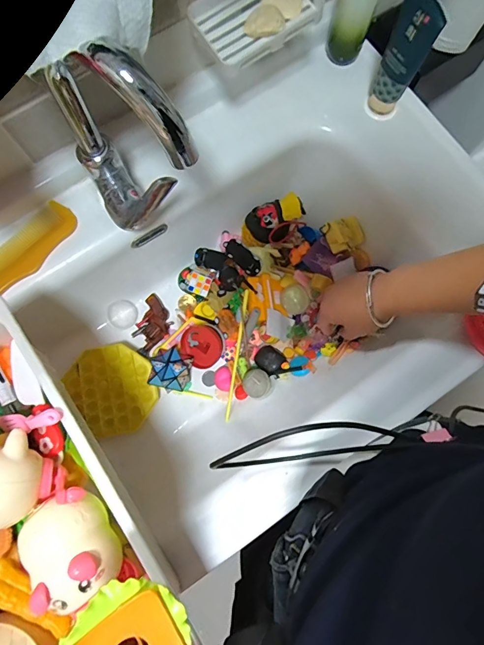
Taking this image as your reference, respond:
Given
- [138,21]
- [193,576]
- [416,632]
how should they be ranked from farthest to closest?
[193,576]
[138,21]
[416,632]

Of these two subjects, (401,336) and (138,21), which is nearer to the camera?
(138,21)

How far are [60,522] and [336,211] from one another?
50.4cm

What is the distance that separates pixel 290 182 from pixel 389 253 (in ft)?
0.578

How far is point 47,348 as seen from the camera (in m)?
0.621

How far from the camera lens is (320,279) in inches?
20.65

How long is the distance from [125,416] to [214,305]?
20.4 centimetres

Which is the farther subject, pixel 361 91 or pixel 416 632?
pixel 361 91

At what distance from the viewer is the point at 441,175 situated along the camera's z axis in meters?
0.516

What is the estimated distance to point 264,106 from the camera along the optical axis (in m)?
0.522

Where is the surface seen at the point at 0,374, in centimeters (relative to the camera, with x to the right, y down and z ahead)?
(-24.5, 5.3, 39.7)

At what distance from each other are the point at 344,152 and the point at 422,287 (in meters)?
0.239

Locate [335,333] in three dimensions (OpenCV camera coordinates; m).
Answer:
(0.127, 0.015, 0.537)

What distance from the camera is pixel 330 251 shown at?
1.843 ft

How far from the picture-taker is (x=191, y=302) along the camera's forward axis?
61.0 centimetres

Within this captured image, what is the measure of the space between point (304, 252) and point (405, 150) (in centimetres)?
18.5

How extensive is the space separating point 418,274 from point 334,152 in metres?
0.232

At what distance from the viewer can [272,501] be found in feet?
1.407

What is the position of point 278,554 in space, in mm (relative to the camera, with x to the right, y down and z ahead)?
(35, 226, 382)

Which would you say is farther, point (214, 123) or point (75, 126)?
point (214, 123)

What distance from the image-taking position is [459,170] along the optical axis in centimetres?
51.3

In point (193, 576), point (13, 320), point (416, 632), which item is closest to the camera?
point (416, 632)

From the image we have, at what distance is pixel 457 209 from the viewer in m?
0.515
